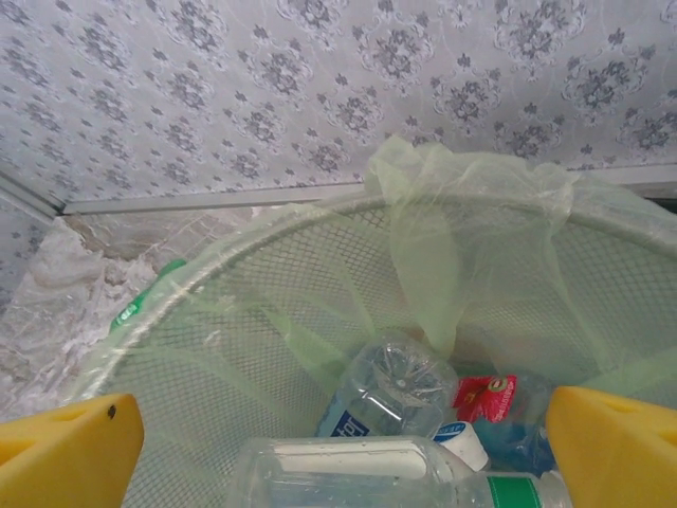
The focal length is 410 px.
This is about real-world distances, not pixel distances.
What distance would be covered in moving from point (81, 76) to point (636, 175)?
0.61 meters

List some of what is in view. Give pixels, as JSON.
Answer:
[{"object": "clear bottle", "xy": [403, 476]}]

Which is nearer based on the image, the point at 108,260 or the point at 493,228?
the point at 493,228

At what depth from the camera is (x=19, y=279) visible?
27.56 inches

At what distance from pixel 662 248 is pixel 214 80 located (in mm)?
425

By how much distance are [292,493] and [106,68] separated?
45.9 cm

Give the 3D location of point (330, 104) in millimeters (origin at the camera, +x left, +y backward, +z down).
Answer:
(10, -435, -158)

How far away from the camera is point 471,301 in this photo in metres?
0.20

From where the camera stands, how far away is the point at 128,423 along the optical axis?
0.09m

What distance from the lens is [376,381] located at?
0.715 ft

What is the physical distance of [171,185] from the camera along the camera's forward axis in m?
0.63

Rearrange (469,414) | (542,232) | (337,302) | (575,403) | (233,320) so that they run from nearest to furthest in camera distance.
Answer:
(575,403)
(542,232)
(233,320)
(337,302)
(469,414)

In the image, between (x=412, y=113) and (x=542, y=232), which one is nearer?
(x=542, y=232)

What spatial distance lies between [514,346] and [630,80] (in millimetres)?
279

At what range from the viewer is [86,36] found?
1.329 feet

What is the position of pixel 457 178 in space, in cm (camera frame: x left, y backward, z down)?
(-4.0, -14.0, -2.6)

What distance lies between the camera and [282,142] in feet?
1.64

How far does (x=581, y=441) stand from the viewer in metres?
0.08
